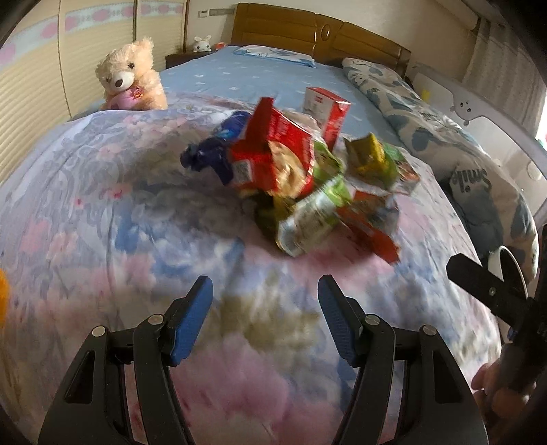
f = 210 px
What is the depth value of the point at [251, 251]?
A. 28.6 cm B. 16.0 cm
B
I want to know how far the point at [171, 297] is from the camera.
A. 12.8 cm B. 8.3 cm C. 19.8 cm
A
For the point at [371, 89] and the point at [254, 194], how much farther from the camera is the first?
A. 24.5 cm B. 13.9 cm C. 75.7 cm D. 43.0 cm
C
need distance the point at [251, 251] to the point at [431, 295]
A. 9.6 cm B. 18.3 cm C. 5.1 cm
B
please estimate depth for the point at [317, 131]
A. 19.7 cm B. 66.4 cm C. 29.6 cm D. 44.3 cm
A
